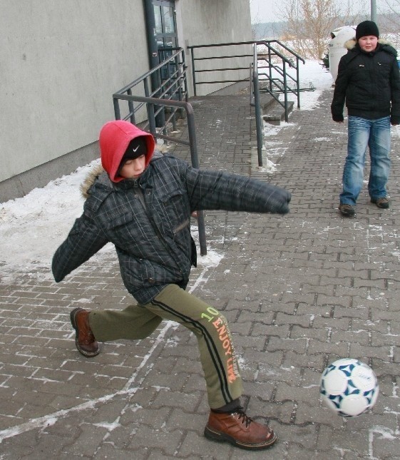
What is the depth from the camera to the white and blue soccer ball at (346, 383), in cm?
275.6
